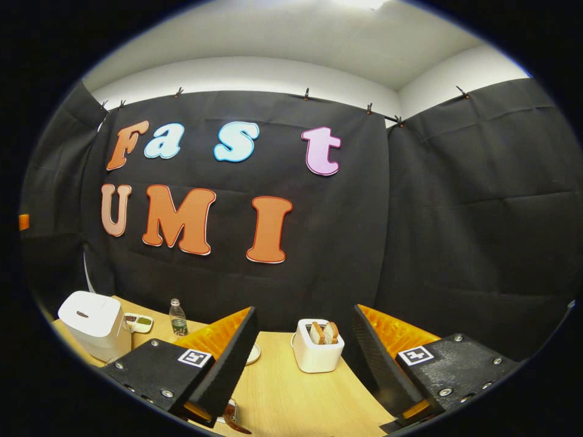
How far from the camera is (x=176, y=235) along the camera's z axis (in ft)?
2.448

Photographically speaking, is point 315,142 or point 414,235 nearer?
point 414,235

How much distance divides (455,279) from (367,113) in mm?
1043

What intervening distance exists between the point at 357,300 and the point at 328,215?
0.485 m

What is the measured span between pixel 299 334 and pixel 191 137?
3.373 ft

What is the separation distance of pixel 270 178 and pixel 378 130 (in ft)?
2.242

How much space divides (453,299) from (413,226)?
0.390 m

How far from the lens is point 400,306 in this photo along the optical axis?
0.634 meters

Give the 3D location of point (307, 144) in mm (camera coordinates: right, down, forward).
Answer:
(69, -381, 827)

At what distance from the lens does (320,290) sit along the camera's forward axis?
0.799 metres

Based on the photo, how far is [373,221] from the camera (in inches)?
32.83

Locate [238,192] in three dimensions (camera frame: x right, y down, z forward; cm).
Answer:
(-22.1, -12.2, 78.3)

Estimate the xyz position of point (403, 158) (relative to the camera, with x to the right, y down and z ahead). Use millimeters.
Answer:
(563, -355, 829)

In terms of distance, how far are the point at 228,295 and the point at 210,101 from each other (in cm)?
110.7

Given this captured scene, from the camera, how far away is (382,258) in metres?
0.827

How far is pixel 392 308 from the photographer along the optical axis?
670 mm

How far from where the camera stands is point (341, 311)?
2.629 feet

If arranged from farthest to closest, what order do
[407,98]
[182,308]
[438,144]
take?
[407,98] > [182,308] > [438,144]

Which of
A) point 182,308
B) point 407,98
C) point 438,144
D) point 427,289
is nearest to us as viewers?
point 427,289

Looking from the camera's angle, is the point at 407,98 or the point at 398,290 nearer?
the point at 398,290

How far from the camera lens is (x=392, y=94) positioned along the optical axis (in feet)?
4.607

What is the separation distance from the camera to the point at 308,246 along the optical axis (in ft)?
2.635
